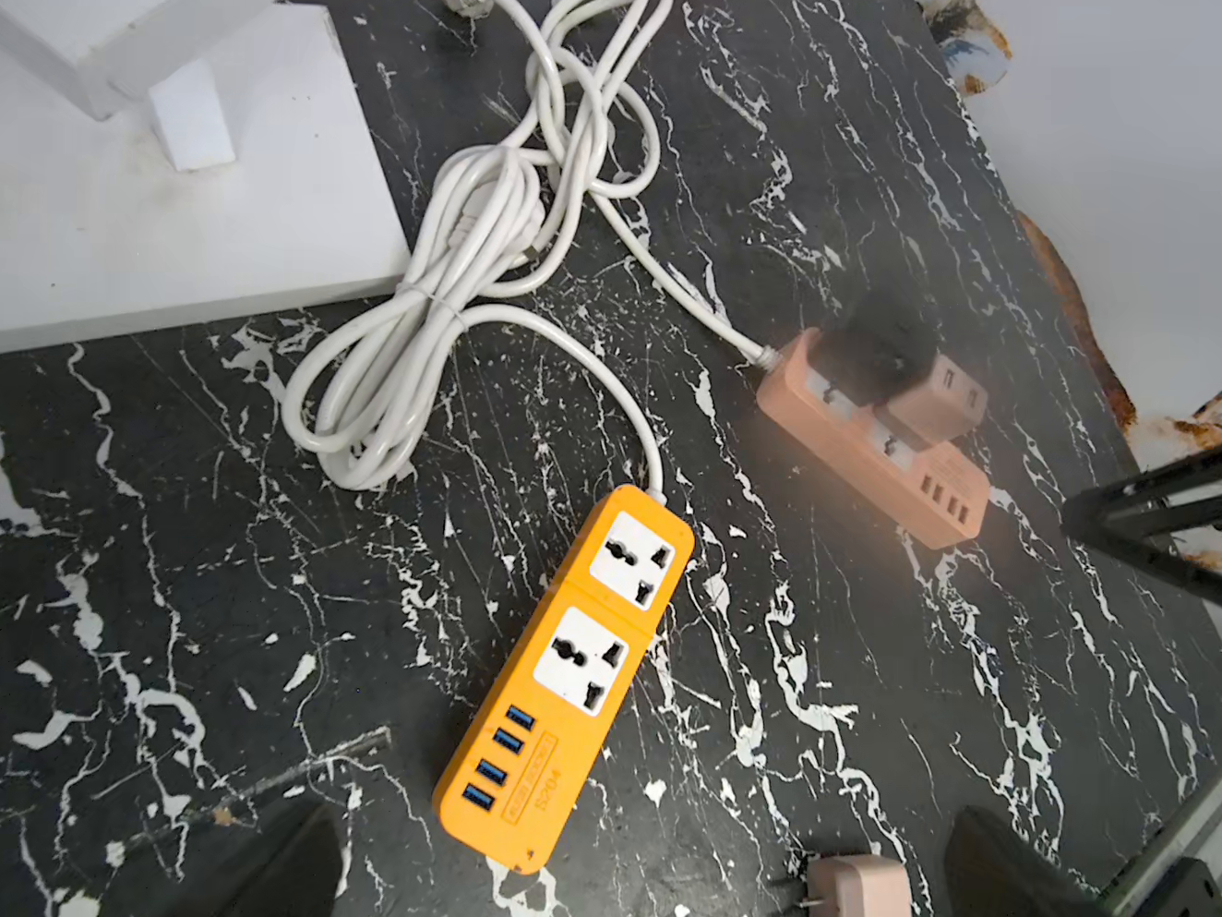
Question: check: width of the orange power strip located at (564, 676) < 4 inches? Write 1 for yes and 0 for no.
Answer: 1

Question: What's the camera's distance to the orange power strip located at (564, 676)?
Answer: It's roughly 10.4 inches from the lens.

